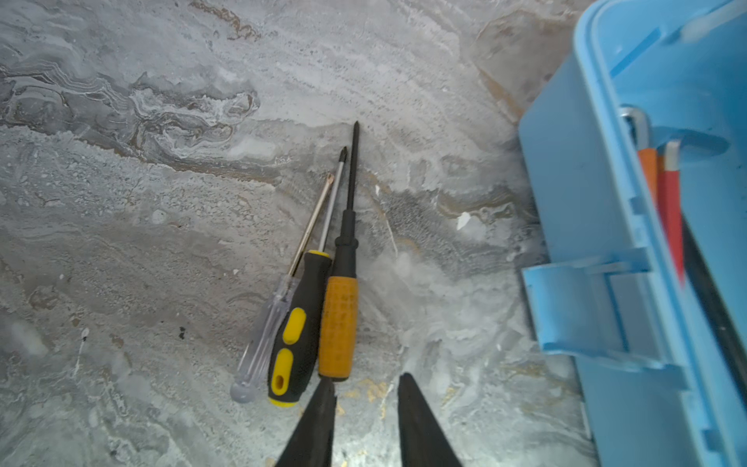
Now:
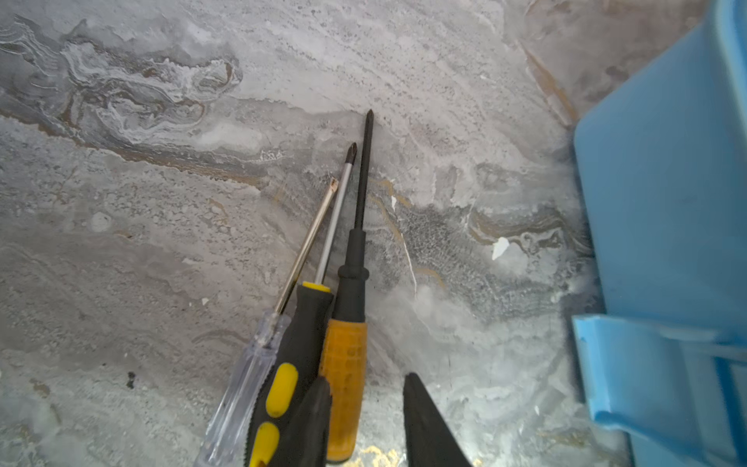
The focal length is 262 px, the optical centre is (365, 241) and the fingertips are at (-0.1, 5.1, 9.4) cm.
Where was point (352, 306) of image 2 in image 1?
[346, 266]
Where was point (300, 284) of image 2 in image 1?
[306, 252]
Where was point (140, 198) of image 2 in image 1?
[186, 197]
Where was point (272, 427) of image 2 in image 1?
[288, 351]
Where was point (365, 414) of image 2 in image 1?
[359, 353]
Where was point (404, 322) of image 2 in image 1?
[389, 281]
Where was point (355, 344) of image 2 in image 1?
[348, 292]
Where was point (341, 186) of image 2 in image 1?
[336, 179]
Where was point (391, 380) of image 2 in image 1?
[379, 327]
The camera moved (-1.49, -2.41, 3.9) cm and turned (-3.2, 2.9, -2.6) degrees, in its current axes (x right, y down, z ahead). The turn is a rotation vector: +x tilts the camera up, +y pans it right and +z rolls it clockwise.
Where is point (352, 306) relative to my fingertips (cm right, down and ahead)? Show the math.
Match in image 1: (346, 266)
Lens distortion: small
Without the rotation = (346, 266) rotated by (3.2, -2.9, 2.6) degrees = (332, 250)
Parallax in y = 250 − 306 = -56 px
Pixels from centre = 250 − 241 = 9 px
Depth = (focal length × move down − pixels from centre × move ahead) / parallax = (262 × (-2.41) − 9 × 3.9) / (-56) = (-631.42 − 35.1) / (-56) = -666.52 / (-56) = 11.9 cm
Right of the camera ≈ -0.6 cm
Down from the camera ≈ 2.8 cm
From the fingertips = (right, down, depth) − fingertips = (-0.6, 2.8, 11.9) − (-0.1, 5.1, 9.4) = (-0.5, -2.3, 2.5) cm
Is that point where the fingertips would close? no
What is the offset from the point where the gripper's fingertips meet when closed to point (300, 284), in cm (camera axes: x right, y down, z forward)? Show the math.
Match in image 1: (306, 252)
Lens distortion: small
Without the rotation = (306, 252) rotated by (3.2, -2.9, 2.6) degrees = (292, 234)
Parallax in y = 234 − 284 = -50 px
Pixels from centre = 234 − 241 = -7 px
Depth = (focal length × move down − pixels from centre × move ahead) / parallax = (262 × (-2.41) − (-7) × 3.9) / (-50) = (-631.42 − (-27.3)) / (-50) = -604.12 / (-50) = 12.1 cm
Right of the camera = (x − centre x) × depth / focal length = (300 − 365) × 12.1 / 262 = -3.0 cm
Down from the camera = (y − centre y) × depth / focal length = (284 − 241) × 12.1 / 262 = 2.0 cm
From the fingertips = (right, down, depth) − fingertips = (-3.0, 2.0, 12.1) − (-0.1, 5.1, 9.4) = (-2.9, -3.1, 2.7) cm
Is that point where the fingertips would close? no
